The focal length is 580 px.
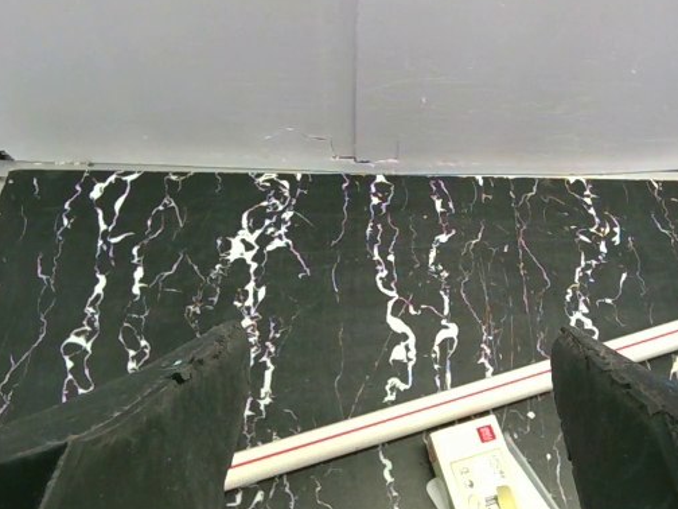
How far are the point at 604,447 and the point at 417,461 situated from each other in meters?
0.377

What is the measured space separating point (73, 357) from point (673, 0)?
22.82 inches

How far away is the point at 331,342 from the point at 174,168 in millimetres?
255

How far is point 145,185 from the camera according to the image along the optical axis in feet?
2.006

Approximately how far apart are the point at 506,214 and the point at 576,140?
10.8cm

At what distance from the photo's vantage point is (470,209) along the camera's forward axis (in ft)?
1.914

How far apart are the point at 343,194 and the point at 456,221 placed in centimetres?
11.8

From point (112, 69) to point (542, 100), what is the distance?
388 millimetres

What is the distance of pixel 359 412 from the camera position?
48.1cm

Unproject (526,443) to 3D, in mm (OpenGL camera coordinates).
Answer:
(154, -155, -459)

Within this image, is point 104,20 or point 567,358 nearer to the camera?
point 567,358

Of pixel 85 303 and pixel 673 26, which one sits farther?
pixel 85 303

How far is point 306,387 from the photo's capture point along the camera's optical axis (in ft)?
1.622

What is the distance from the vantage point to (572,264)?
0.544 meters

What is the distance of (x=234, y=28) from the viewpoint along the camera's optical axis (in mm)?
488

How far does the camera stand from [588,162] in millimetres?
600

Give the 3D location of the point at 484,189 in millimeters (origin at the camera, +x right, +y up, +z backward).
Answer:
(153, 68, -595)

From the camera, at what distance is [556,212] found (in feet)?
1.892

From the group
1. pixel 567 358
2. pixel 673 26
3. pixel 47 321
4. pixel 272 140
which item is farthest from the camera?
pixel 272 140

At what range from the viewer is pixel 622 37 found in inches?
18.67

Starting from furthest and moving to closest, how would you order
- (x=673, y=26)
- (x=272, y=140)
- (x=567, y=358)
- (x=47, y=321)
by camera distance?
(x=272, y=140) > (x=47, y=321) > (x=673, y=26) > (x=567, y=358)

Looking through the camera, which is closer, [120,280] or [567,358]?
[567,358]

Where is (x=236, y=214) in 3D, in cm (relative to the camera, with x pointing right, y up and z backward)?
(-9.9, 3.9, -58.9)
